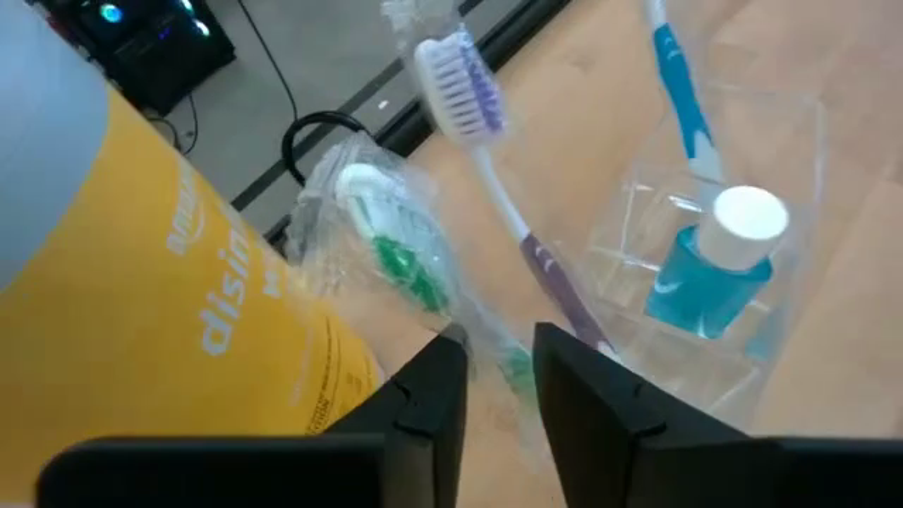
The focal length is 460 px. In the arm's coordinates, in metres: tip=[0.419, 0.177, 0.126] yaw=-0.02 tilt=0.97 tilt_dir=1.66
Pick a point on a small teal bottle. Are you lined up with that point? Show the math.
Small teal bottle: pixel (700, 275)
Spot straight below the gripper: (522, 453)
Gap right in the image ~ 0.075 m
Gap up in the image ~ 0.048 m
Image right, in the arm's axes = (cos(yaw), sin(yaw)) = (cos(-0.02), sin(-0.02)) = (1.000, -0.020)
Image up, in the arm's axes = (-sin(yaw), cos(yaw)) = (0.020, 1.000)
Move = gap right * image right + gap up * image up = 0.075 * (1.000, -0.020) + 0.048 * (0.020, 1.000) = (0.076, 0.046) m
Goal = tip + move = (0.419, 0.177) + (0.076, 0.046) = (0.495, 0.223) m
Distance to move = sqrt(0.076**2 + 0.046**2) = 0.089 m
Lined up (within 0.02 m)? 0.089 >= 0.02, so no
